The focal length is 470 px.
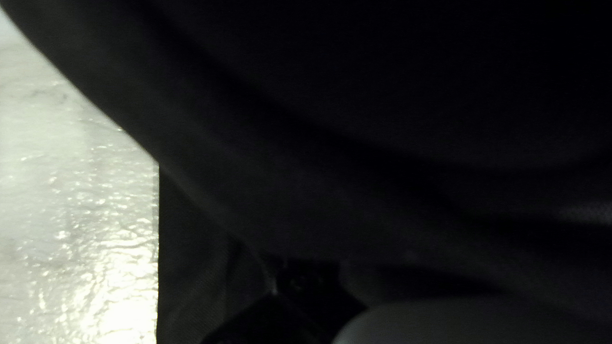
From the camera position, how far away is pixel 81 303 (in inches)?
6.95

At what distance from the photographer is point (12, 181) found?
0.175m

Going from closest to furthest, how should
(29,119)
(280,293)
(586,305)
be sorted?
(586,305)
(280,293)
(29,119)

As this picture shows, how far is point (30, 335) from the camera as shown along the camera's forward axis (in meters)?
0.176

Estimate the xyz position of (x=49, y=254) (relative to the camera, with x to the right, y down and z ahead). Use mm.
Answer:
(-100, 32, 176)

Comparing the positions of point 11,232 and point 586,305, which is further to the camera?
point 11,232

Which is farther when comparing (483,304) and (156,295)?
(156,295)

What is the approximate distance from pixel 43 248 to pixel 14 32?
83mm

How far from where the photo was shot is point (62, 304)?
17.6cm

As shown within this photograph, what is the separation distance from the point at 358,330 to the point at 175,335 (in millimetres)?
125

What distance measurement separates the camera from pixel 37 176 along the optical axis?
0.175 metres

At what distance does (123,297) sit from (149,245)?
0.076ft

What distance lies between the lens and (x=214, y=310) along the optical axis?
176 millimetres

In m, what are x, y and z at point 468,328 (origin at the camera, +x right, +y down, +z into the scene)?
(0.025, 0.024, 0.073)

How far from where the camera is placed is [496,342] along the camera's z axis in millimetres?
71

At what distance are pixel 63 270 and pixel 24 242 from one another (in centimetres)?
1.9

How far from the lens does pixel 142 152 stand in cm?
17.6

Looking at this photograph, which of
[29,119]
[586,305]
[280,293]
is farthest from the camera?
[29,119]

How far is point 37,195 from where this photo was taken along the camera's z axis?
0.176 metres

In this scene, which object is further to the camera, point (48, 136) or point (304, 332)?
point (48, 136)

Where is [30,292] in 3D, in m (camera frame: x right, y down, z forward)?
(-0.108, 0.047, 0.176)

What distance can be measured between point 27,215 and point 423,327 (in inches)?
6.39

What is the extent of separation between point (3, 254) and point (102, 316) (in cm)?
4.6
